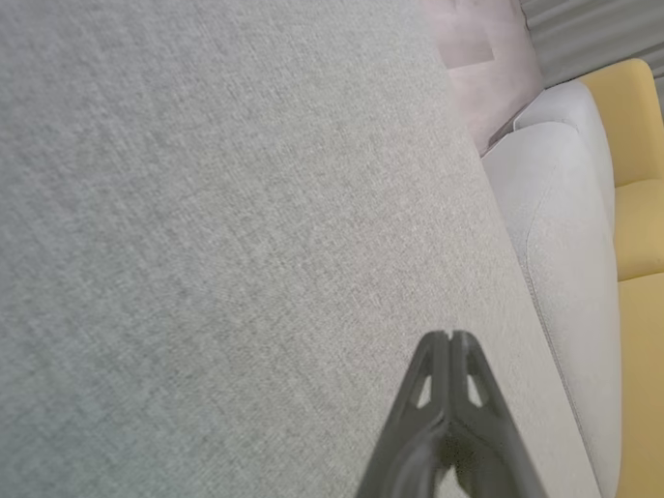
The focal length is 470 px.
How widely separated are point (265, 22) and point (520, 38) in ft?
10.368

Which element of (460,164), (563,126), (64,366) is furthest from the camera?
(563,126)

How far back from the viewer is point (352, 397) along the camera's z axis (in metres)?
0.175

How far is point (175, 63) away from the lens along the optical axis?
0.161 m

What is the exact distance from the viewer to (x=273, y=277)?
0.541ft

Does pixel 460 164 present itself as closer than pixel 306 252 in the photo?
No

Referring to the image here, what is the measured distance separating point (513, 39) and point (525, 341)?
2.830m

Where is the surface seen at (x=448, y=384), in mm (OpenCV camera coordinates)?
(20, 24, 80)

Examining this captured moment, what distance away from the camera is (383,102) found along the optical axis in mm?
256

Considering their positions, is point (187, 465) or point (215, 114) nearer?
point (187, 465)

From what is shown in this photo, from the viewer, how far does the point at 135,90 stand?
14.9cm

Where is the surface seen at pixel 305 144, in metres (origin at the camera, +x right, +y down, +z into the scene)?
(-0.009, -0.040, 0.195)

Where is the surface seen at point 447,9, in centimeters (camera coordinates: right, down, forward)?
(41.4, -85.7, 173.2)

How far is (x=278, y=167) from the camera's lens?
18.0cm

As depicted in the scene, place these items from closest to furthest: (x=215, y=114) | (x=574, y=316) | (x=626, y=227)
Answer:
1. (x=215, y=114)
2. (x=574, y=316)
3. (x=626, y=227)

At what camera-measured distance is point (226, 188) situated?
0.161 metres

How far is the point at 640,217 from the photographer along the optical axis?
193.9 centimetres

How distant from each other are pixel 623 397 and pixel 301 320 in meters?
1.119

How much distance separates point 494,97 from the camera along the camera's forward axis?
1.992 m

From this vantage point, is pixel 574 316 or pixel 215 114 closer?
pixel 215 114

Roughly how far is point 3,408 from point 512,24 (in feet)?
10.592

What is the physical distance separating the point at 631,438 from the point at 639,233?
122.4cm

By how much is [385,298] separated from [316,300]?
0.138 feet
